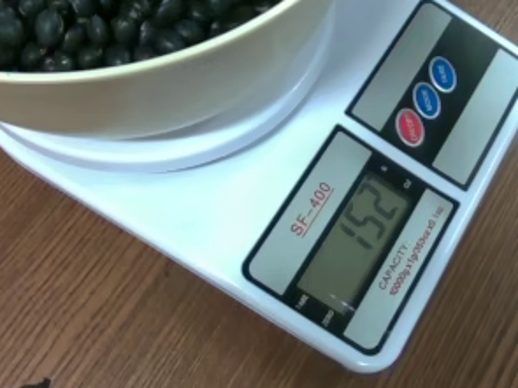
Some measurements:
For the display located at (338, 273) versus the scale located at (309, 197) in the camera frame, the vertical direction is down.
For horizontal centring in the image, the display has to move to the left.
